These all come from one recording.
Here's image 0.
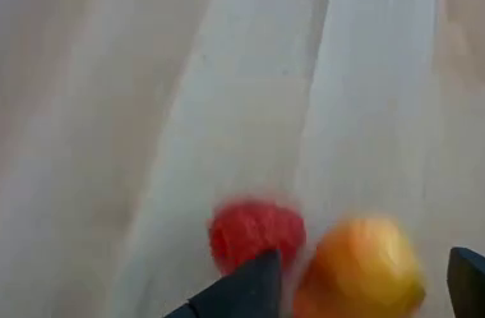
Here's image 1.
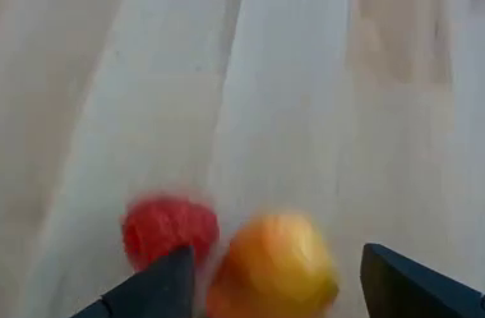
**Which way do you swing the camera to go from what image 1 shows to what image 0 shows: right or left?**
left

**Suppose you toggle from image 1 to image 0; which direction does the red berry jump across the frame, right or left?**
right

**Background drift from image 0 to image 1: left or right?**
left

